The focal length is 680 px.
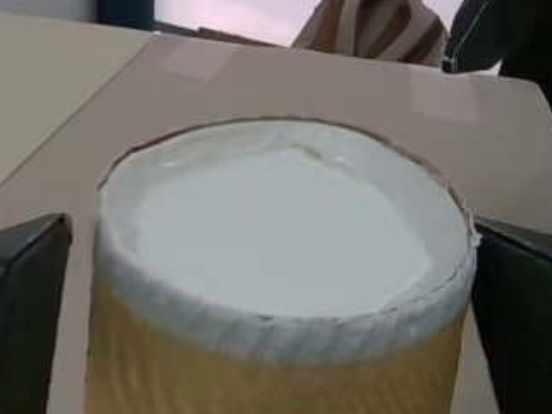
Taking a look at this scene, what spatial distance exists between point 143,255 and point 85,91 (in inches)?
20.12

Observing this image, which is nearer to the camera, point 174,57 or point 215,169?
point 215,169

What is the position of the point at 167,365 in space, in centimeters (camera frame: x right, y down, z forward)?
(-1.2, 1.8, 7.5)

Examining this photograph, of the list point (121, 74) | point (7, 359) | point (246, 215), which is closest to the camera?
point (7, 359)

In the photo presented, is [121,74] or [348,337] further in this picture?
[121,74]

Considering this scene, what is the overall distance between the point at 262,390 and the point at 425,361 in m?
0.021

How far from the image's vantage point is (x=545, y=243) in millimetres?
86

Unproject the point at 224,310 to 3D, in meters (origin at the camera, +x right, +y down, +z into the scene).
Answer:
(-0.006, 0.011, 0.071)

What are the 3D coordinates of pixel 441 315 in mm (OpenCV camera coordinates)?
(19, 13, 81)

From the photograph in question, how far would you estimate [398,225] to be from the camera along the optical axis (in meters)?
0.093

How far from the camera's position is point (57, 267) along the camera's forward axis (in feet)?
0.304

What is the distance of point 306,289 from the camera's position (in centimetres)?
7.7

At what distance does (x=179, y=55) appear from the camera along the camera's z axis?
2.184 feet

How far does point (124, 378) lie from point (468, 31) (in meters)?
0.157

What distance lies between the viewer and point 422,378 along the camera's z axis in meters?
0.083

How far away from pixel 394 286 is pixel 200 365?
2.4 centimetres

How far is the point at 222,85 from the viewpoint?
0.604 meters

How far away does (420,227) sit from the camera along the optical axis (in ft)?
0.304

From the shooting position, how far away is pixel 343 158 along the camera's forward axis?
110 millimetres

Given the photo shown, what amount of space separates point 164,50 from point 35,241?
0.614 metres

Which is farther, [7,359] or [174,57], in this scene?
[174,57]

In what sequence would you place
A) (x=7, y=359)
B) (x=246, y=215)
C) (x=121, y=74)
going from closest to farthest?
(x=7, y=359) → (x=246, y=215) → (x=121, y=74)
